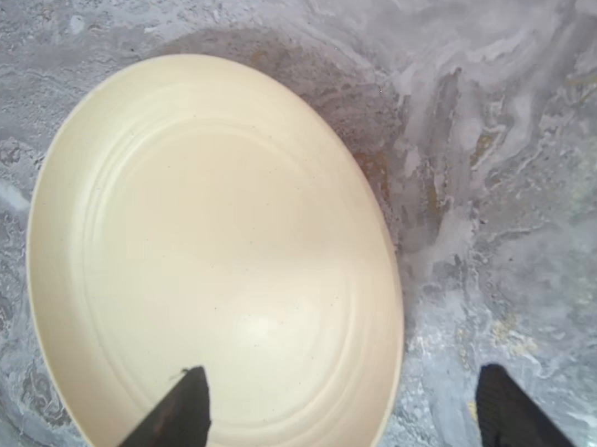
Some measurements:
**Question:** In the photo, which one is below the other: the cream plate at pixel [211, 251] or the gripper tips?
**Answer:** the gripper tips

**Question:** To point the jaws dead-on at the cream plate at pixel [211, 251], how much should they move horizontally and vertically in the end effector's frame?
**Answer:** 0.066 m to the left, 0.028 m down

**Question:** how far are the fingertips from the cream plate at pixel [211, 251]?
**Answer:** 0.116 m

